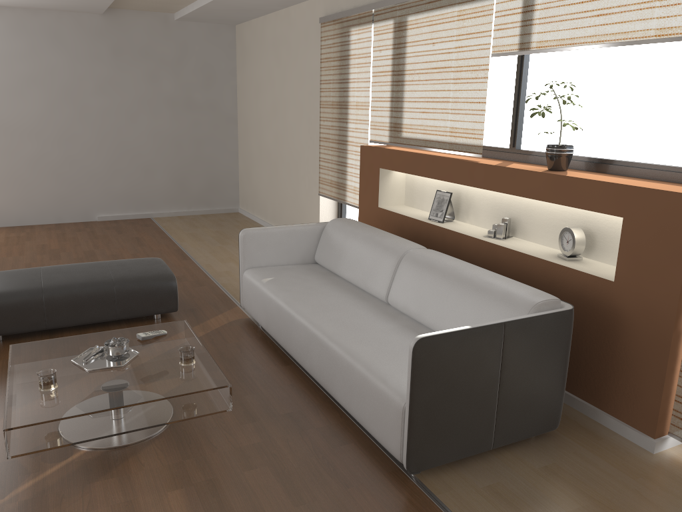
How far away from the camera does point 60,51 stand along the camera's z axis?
276 inches

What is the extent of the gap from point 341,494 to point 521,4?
2.75 m

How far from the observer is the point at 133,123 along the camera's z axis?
7.56 metres

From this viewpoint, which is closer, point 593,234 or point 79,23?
point 593,234

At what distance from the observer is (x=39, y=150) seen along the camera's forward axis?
7.15m

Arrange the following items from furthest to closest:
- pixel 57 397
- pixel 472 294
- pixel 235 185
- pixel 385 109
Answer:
pixel 235 185 → pixel 385 109 → pixel 472 294 → pixel 57 397

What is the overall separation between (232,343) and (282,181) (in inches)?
131

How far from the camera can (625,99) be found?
10.2 feet

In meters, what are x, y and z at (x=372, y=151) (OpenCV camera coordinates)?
(0.26, -0.84, 4.78)

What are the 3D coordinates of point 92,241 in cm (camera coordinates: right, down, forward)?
(-276, -17, 656)

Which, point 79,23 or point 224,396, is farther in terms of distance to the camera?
point 79,23

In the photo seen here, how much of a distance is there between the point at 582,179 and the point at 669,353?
92 cm

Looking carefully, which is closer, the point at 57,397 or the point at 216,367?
the point at 57,397

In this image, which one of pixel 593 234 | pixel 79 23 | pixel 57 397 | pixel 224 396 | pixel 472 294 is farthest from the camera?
pixel 79 23

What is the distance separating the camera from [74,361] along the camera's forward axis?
9.39 feet

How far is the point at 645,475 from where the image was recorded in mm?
2568

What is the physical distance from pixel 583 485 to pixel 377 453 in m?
0.88

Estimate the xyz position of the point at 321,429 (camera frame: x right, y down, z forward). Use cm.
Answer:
(-10, 84, 288)

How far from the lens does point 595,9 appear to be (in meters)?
2.90

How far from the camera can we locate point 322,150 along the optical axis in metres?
5.81

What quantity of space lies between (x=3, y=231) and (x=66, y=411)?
5.40 meters

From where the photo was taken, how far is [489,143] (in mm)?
4049

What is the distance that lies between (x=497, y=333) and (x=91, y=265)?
310 centimetres
